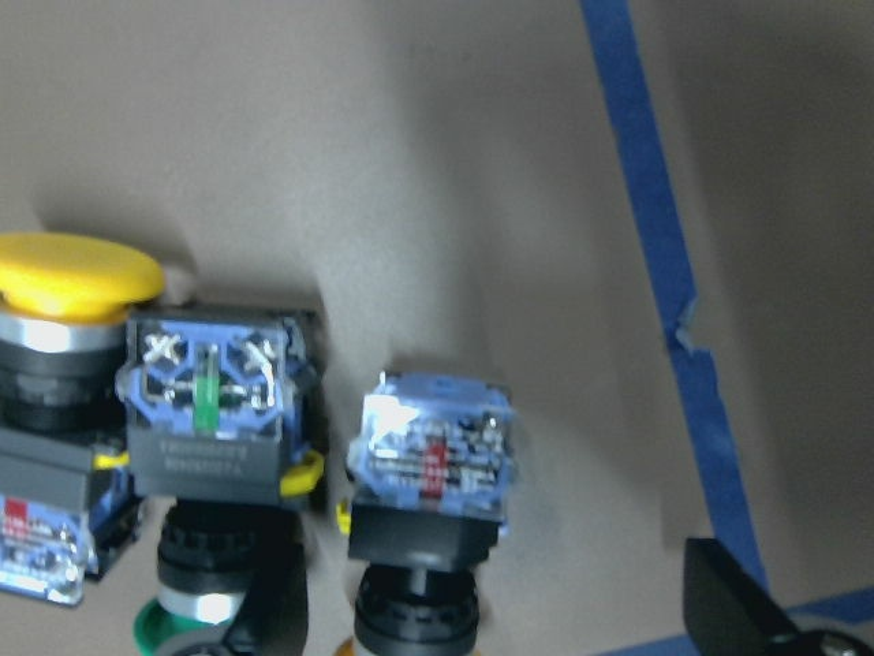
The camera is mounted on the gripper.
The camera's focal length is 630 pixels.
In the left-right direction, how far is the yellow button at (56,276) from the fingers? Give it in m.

Approximately 0.089 m left.

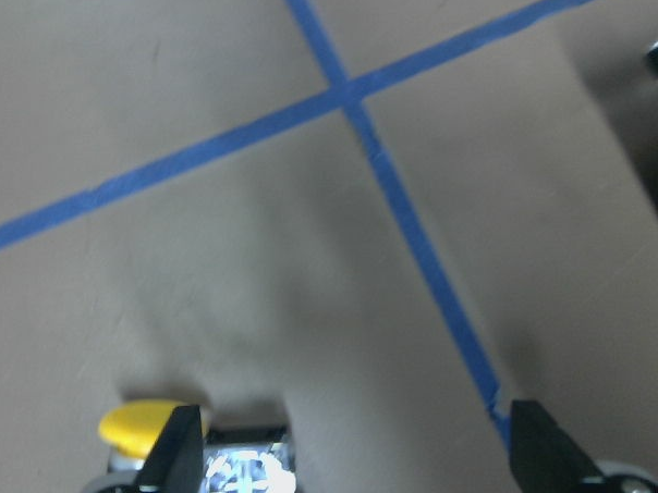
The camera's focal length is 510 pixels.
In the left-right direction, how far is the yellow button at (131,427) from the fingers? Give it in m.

Approximately 0.078 m left.

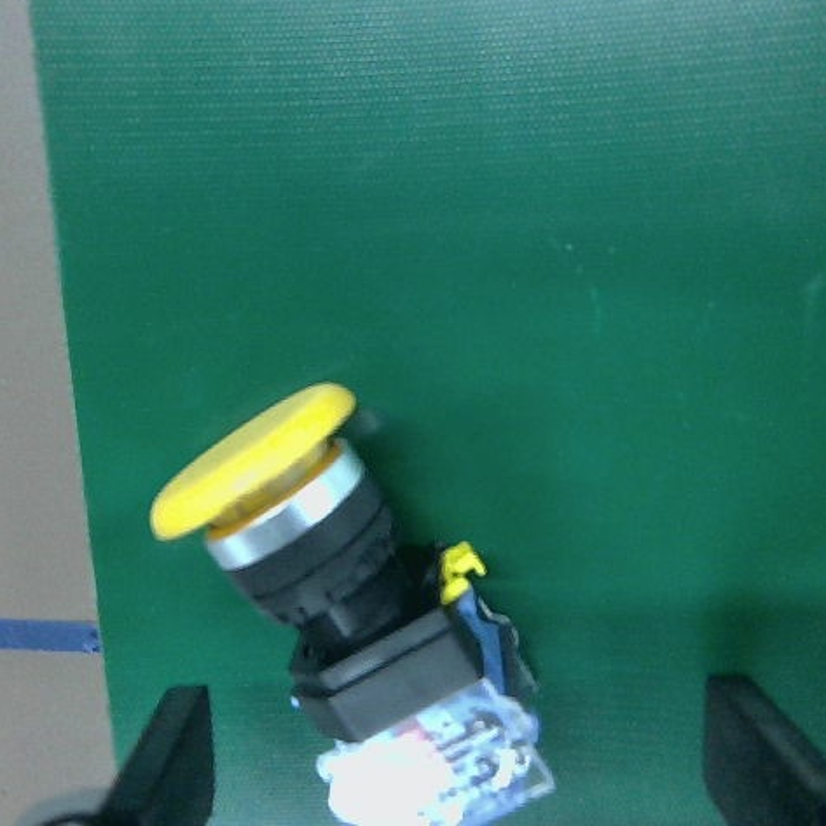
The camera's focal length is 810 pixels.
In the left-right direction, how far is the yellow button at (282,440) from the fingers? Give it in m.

Approximately 0.029 m left.

